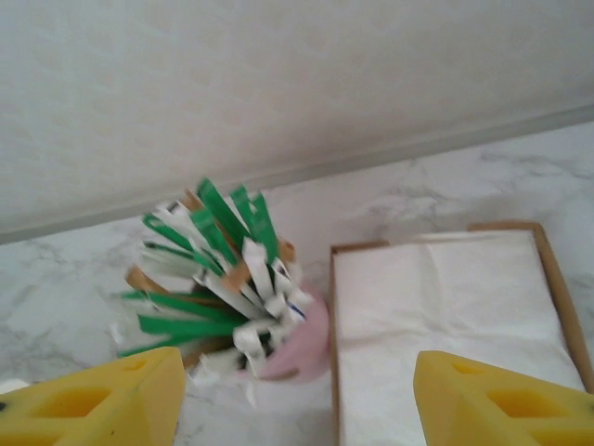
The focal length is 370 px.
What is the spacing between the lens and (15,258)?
2.132 ft

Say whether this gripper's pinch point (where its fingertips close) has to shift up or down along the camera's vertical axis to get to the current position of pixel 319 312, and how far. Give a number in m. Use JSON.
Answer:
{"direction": "down", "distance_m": 0.045}

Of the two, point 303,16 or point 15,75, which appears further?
point 15,75

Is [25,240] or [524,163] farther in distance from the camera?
[25,240]

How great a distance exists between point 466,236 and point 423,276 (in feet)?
0.20

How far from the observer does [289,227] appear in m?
0.50

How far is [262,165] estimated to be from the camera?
542mm

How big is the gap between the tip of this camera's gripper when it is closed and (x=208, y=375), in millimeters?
137

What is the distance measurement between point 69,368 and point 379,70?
56.4cm

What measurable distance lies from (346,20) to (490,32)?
0.14 m

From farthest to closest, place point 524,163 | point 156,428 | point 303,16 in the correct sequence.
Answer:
point 524,163, point 303,16, point 156,428

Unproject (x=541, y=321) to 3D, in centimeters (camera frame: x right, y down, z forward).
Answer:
(21.7, 8.5, 32.2)

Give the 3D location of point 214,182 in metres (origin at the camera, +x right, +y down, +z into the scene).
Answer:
(-0.128, -0.067, 0.570)

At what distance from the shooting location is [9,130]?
448 millimetres

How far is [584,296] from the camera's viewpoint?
1.167ft

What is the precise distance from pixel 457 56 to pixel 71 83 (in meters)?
0.41

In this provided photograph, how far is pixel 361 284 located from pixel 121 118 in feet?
1.12

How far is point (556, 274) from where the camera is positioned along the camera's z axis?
32.8cm

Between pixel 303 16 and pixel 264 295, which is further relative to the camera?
pixel 303 16

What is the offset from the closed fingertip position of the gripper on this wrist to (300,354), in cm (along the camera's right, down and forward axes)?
(0.2, 7.3, 21.5)

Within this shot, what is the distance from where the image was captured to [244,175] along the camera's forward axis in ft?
1.82

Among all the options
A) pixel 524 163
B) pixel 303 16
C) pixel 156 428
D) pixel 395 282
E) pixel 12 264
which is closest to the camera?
pixel 156 428

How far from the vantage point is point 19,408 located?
62mm

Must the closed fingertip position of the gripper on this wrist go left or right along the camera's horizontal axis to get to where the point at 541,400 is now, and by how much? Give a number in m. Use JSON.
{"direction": "right", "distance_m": 0.045}

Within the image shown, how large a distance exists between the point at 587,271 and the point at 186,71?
1.497ft

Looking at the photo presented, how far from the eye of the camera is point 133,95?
1.328 feet

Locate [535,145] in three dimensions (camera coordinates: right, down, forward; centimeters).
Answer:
(28.6, -9.7, 43.7)
